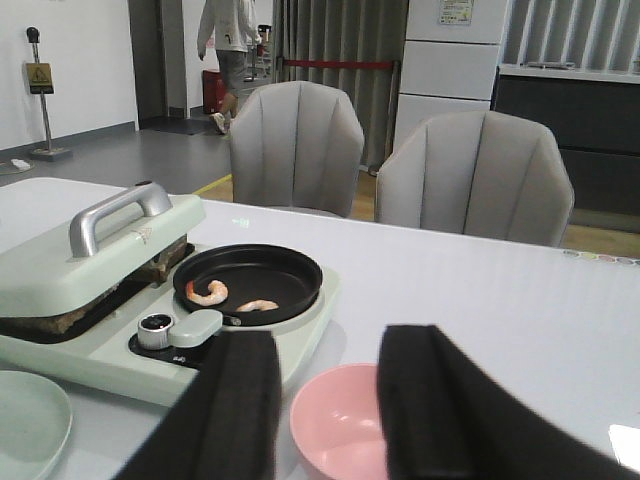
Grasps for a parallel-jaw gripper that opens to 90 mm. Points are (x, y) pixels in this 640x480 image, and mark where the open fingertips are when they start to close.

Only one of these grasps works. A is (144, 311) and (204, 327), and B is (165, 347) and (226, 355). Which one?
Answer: B

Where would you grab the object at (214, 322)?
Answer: [[162, 340], [233, 363]]

